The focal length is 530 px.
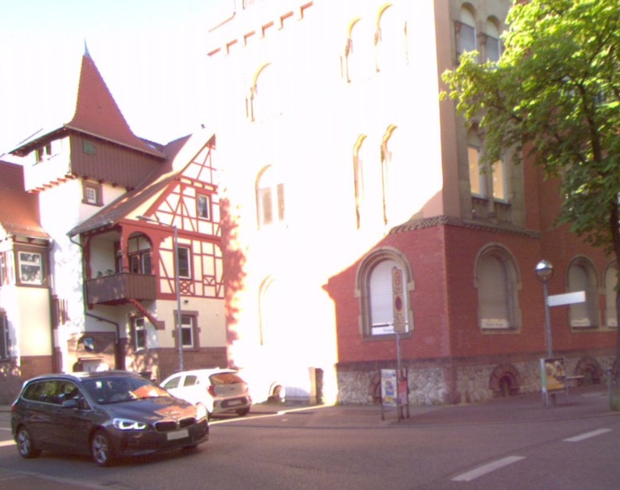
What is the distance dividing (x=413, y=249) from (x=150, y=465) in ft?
30.0

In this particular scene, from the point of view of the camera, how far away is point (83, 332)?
3082 centimetres

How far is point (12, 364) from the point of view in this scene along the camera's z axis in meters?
31.9

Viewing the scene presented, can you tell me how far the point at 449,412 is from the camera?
535 inches

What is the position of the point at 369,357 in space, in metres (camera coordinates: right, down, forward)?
(1.87, 3.40, 16.08)

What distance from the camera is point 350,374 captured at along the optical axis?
16400 mm

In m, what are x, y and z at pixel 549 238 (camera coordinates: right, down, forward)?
(8.20, -0.35, 17.35)

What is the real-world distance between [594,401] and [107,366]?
26.1m

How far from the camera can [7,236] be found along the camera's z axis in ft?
108

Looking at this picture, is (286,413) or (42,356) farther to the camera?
(42,356)

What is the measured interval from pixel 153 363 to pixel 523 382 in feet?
67.7

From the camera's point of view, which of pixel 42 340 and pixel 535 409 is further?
pixel 42 340

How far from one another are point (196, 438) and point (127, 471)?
3.90 ft

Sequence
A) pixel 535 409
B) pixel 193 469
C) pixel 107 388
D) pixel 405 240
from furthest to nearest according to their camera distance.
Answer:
1. pixel 405 240
2. pixel 535 409
3. pixel 107 388
4. pixel 193 469

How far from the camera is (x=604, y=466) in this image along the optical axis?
613 cm

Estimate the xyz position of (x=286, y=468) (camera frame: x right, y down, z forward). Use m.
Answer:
(-0.37, 3.42, 7.98)

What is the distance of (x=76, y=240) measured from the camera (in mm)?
31975

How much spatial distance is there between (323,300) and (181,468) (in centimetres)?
945

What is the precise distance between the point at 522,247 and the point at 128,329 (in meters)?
22.8

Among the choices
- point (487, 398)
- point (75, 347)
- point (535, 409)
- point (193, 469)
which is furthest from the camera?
point (75, 347)

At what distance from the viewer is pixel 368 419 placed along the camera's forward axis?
43.4 feet

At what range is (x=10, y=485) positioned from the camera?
8.85 metres

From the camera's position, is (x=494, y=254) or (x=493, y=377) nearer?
(x=493, y=377)
